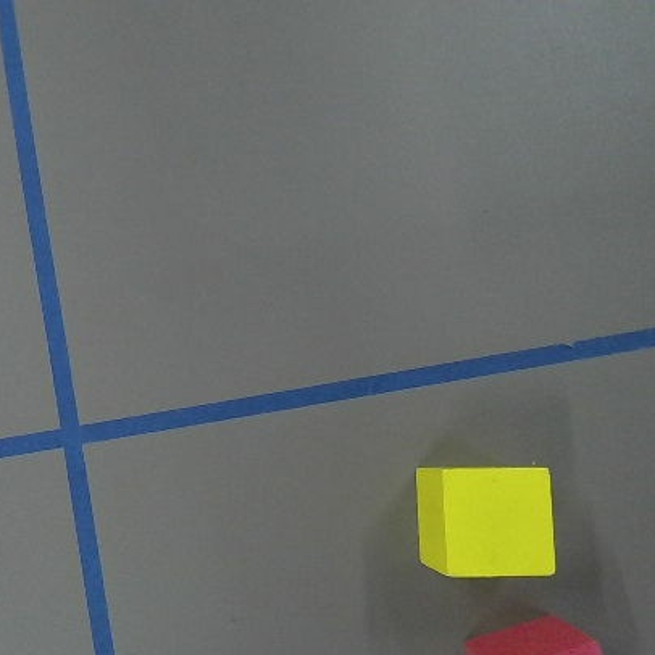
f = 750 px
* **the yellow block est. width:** 0.064 metres
